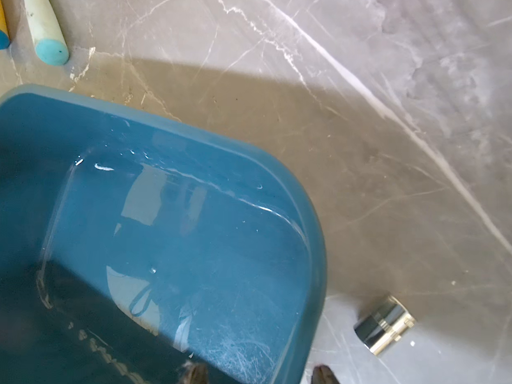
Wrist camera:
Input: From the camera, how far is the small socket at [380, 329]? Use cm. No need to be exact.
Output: Roughly 13 cm.
